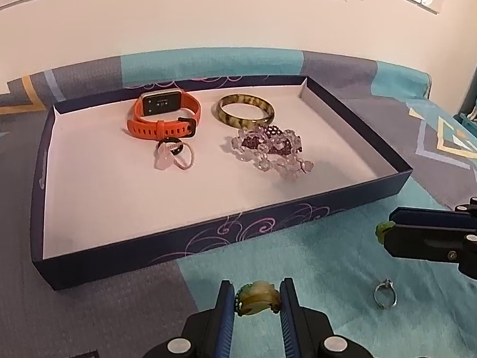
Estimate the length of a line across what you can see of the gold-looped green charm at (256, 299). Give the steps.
True span ≈ 1.4 cm
Edge pixels: (255, 281), (258, 313)
Span in pixels = √((258 - 255)² + (313 - 281)²) = 32 px
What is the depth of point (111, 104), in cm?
25.5
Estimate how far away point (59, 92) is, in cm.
26.4
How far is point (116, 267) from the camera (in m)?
0.16
